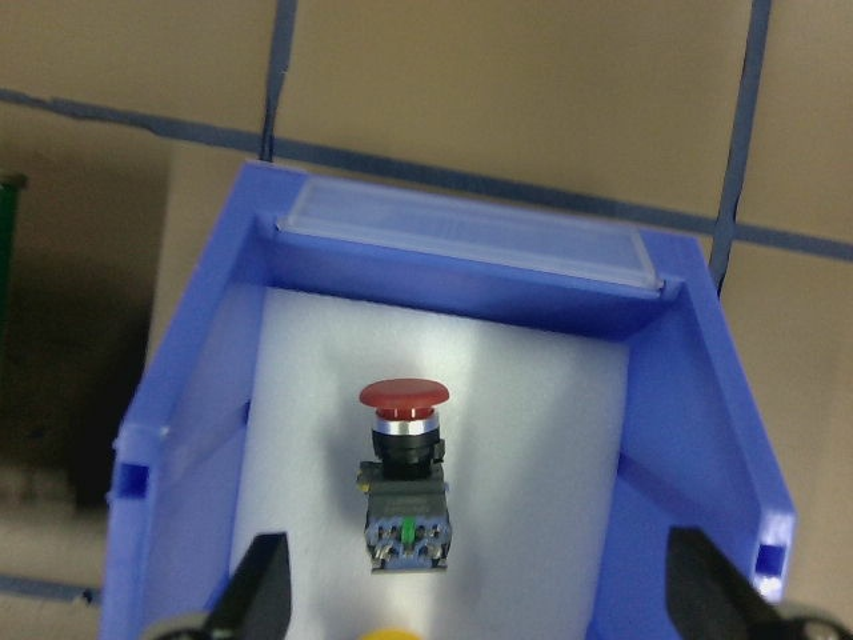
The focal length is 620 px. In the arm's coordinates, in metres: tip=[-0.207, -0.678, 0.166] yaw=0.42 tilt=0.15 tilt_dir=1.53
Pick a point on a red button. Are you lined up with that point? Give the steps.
Red button: at (404, 399)
Going straight down, the gripper lands at: (442, 462)
Gap right in the picture: about -0.016 m
Gap up in the picture: about 0.028 m
Picture right, in the arm's axes = (cos(yaw), sin(yaw)) = (cos(0.42), sin(0.42)) = (0.913, 0.408)
Picture up, in the arm's axes = (-sin(yaw), cos(yaw)) = (-0.408, 0.913)
Move = gap right * picture right + gap up * picture up = -0.016 * (0.913, 0.408) + 0.028 * (-0.408, 0.913) = (-0.026, 0.019) m
New position = tip + move = (-0.207, -0.678) + (-0.026, 0.019) = (-0.233, -0.659) m
Distance to move = sqrt((-0.026)^2 + 0.019^2) = 0.032 m
Lined up (within 0.02 m)? 0.032 >= 0.02, so no
